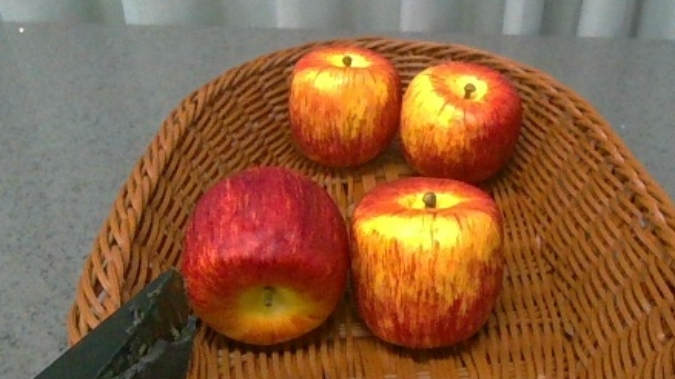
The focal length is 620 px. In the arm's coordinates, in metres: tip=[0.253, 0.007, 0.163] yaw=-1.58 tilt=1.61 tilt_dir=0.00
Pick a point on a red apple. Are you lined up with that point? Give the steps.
Red apple: pixel (342, 85)
Going straight down, the gripper lands: below the image
Error right in the image: about -0.028 m
Error up in the image: about 0.254 m
Image right, in the arm's axes = (cos(yaw), sin(yaw)) = (cos(-1.58), sin(-1.58)) = (-0.009, -1.000)
Image up, in the arm's axes = (-sin(yaw), cos(yaw)) = (1.000, -0.009)
Move = error right * image right + error up * image up = -0.028 * (-0.009, -1.000) + 0.254 * (1.000, -0.009) = (0.254, 0.026) m
Target = tip + move = (0.253, 0.007) + (0.254, 0.026) = (0.507, 0.033) m
Length of the move = sqrt(0.254^2 + 0.026^2) = 0.255 m
Lined up (within 0.02 m)? 0.255 >= 0.02, so no
